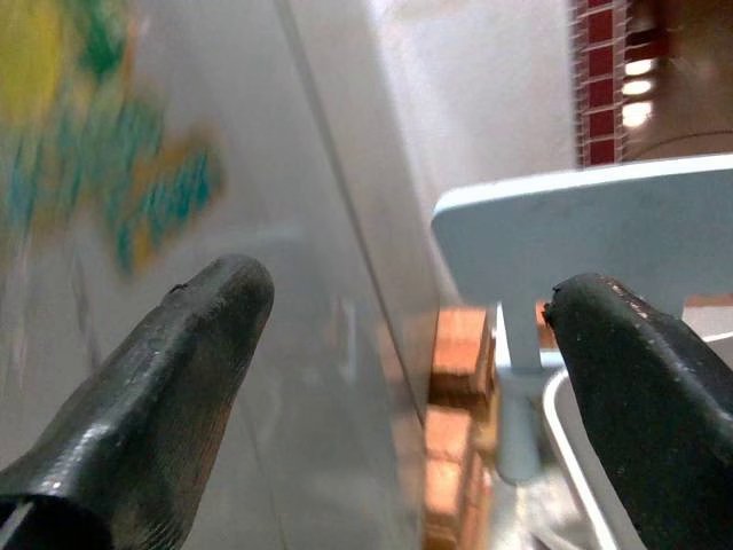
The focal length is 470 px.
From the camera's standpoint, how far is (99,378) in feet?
0.202

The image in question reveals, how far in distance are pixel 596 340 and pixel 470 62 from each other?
78.8cm

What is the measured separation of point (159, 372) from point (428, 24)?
0.828 m

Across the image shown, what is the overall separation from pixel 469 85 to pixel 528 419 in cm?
58.5

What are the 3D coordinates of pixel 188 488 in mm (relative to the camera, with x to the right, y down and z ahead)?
(-26, 33, 68)

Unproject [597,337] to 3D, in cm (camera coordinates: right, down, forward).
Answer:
(4.2, 1.3, 8.4)

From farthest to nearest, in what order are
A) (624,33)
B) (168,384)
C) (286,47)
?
(624,33) → (286,47) → (168,384)

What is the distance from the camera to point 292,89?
18.40 inches

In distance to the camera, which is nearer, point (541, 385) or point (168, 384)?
point (168, 384)

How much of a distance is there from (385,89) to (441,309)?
1.547ft

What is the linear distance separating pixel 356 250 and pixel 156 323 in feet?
1.715

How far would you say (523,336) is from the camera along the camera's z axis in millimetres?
657

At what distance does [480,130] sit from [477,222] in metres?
0.362

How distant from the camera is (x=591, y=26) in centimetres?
66.7

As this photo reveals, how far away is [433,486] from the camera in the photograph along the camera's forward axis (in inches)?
27.93

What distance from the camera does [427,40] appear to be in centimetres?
77.8

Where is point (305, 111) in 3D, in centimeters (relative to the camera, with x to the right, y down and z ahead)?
(-6.5, -16.5, 48.7)

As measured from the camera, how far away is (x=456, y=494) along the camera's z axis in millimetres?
700

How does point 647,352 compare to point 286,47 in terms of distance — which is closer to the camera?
point 647,352

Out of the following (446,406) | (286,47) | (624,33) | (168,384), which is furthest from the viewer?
(446,406)

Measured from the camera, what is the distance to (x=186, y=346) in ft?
0.224

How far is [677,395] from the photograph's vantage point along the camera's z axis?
2.51 inches

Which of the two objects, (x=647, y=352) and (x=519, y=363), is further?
(x=519, y=363)
